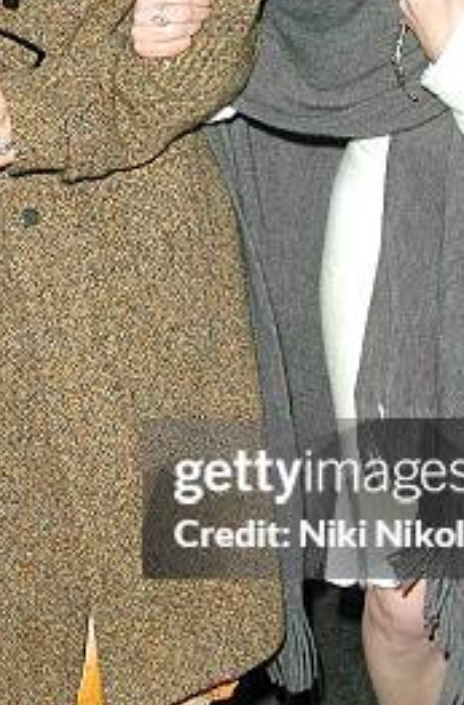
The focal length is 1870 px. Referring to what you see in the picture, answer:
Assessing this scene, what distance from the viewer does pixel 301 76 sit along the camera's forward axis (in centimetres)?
284

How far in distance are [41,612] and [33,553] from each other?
0.09 metres

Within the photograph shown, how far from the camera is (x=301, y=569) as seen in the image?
3.24 metres

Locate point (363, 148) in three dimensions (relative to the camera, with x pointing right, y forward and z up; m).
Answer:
(0.20, 2.90, 0.32)

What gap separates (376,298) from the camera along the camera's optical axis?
2.87 metres

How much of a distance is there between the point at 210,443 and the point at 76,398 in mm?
228

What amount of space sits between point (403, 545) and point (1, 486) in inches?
26.3

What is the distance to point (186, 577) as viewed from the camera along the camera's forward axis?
2805mm

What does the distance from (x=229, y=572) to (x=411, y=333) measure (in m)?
0.45

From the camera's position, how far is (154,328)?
2.67 m

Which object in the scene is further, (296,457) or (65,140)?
(296,457)

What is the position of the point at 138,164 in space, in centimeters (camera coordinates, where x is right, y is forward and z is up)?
(-13, 257, 26)

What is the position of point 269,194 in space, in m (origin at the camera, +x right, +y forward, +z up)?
(0.06, 3.07, 0.26)

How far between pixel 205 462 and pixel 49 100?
2.03 ft

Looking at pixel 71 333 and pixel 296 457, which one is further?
pixel 296 457

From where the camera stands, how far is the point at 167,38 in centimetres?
250

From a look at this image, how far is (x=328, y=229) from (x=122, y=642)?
0.72 meters

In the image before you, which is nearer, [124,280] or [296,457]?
[124,280]

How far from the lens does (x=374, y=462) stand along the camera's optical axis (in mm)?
3001

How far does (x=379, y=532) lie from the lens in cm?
302

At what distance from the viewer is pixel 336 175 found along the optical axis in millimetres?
3033
